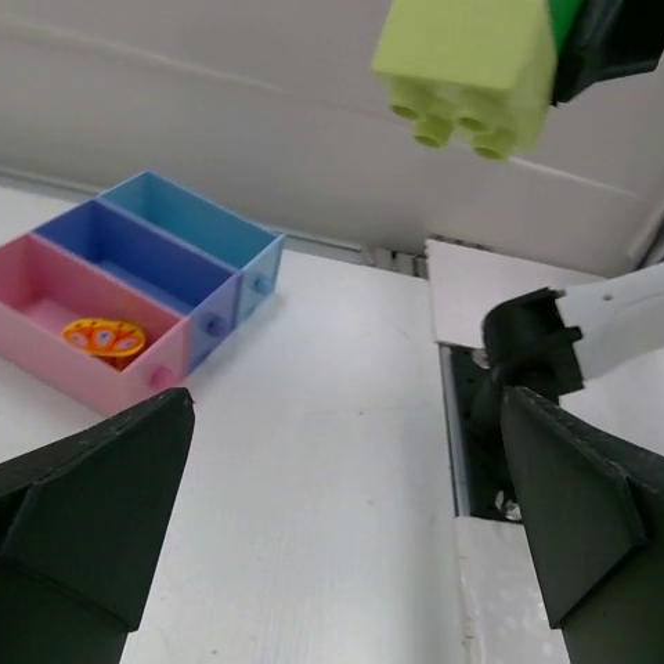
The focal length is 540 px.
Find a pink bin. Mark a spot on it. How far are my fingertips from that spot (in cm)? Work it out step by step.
Where the fingertips would meet: at (342, 398), depth ≈ 14.9 cm
Pink bin: at (25, 289), depth ≈ 47.6 cm
Ahead = object depth - fingertip depth = 47.6 - 14.9 = 32.7 cm
Right of the fingertips ≈ -29.4 cm
Down from the fingertips ≈ -6.1 cm
Total distance = √(ahead² + right² + down²) = √(32.7² + (-29.4)² + (-6.1)²) = 44.4 cm
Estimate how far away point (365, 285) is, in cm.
63.4
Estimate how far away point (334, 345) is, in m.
0.554
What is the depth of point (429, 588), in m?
0.405
